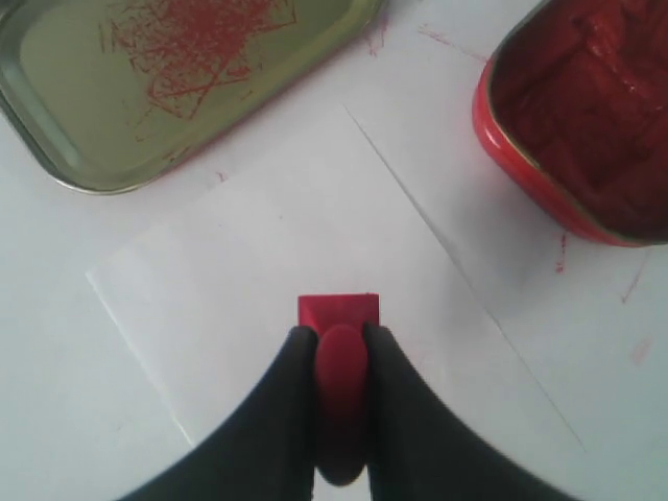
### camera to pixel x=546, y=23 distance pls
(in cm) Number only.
16.7

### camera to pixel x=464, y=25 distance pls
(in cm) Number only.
18.2

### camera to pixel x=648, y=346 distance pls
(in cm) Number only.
17.1

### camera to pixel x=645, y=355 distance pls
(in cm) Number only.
17.1

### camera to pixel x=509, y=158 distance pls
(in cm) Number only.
16.3

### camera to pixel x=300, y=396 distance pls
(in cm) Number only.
8.6

